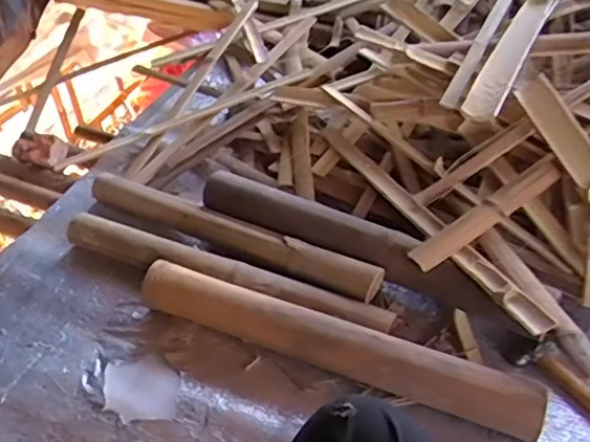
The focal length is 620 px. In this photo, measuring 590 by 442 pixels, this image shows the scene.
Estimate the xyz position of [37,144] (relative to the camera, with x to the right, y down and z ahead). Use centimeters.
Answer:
(-49.2, -14.8, 114.4)

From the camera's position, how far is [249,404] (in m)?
0.761

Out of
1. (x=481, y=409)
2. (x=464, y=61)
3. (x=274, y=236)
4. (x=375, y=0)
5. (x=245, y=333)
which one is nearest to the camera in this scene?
(x=481, y=409)

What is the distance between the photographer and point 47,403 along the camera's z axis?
2.465ft

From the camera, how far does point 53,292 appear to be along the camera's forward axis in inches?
35.21

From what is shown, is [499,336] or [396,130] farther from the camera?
[396,130]

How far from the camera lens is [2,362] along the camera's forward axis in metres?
0.794

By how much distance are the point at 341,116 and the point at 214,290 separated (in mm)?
451

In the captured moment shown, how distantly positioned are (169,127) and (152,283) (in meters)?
0.431

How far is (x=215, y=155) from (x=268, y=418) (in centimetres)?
52.1

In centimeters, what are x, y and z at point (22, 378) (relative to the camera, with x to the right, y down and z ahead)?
(-36.3, 21.0, 77.7)

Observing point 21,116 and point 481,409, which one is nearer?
point 481,409

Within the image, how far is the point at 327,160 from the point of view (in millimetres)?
1063

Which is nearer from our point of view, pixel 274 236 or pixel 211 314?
pixel 211 314

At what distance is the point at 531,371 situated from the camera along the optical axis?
0.832m

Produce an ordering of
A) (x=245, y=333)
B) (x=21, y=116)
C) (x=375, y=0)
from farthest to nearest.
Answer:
(x=21, y=116)
(x=375, y=0)
(x=245, y=333)

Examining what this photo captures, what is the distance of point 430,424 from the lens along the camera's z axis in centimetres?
74.6

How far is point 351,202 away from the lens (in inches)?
40.98

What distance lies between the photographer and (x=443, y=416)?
2.477ft

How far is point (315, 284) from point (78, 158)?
566 mm

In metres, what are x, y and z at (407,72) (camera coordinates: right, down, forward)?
(0.178, -0.238, 1.055)

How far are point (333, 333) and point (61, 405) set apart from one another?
36.0 cm

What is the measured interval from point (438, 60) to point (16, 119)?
47.90 inches
